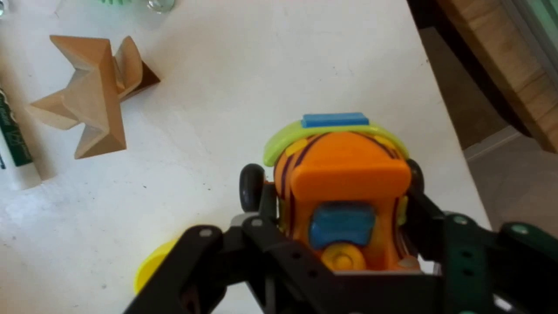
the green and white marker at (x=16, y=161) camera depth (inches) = 8.5
